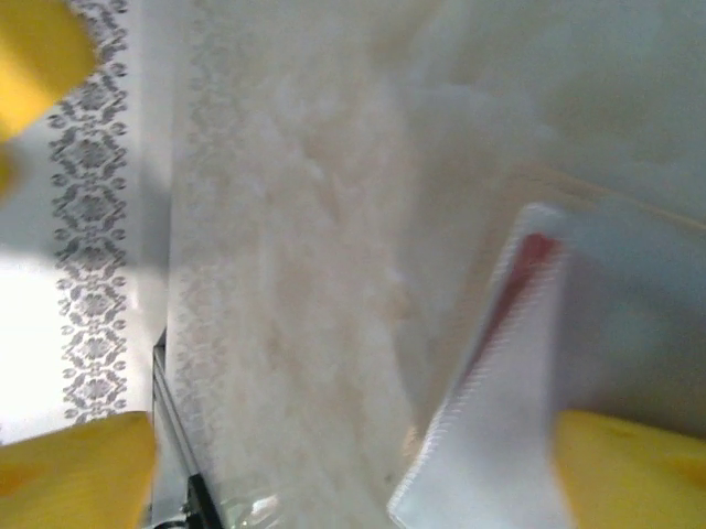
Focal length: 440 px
Input: Is 4 centimetres more than the distance from the fingertips to the sleeve seen at (519, 442)? Reply YES or NO.
Output: NO
